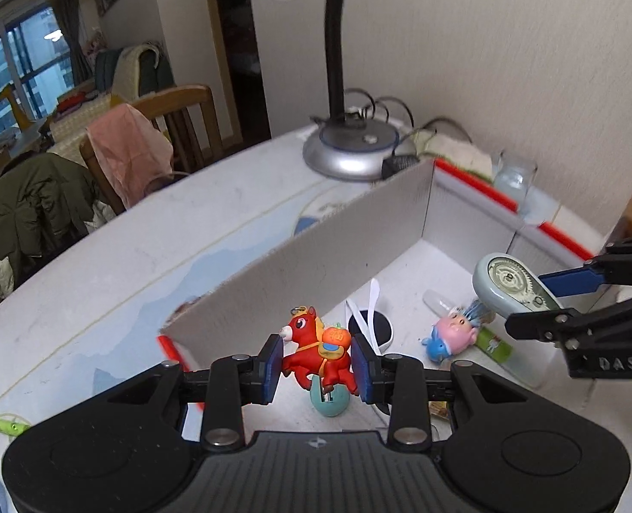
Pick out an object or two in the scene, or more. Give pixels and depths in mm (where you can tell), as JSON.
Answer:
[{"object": "red toy horse", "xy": [315, 348], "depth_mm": 143}, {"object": "teal egg-shaped sharpener", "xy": [330, 401], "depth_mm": 224}, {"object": "dispenser", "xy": [512, 286], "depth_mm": 190}, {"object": "open white cardboard box", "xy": [320, 254], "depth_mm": 246}, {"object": "white strap", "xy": [372, 305]}]

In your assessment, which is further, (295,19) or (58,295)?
(295,19)

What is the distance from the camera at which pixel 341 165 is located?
447 millimetres

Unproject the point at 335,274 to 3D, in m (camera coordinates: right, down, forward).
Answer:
(0.017, 0.015, 0.275)

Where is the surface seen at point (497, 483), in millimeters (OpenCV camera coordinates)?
(32, 40, 39)

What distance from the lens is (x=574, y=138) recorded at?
1.220ft

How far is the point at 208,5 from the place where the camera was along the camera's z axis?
4.542ft

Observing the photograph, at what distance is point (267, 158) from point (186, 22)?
161.7cm

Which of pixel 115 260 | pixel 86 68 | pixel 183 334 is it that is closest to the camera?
pixel 183 334

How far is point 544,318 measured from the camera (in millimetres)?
148

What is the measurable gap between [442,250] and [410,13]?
0.478m

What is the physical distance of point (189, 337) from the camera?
193mm

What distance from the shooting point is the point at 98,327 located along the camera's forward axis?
1.006 feet

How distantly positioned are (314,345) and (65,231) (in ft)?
3.774

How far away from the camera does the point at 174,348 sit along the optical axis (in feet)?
0.571

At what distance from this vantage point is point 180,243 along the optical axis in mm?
388

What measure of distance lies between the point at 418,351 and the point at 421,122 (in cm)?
52.1

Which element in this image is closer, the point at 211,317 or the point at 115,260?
the point at 211,317
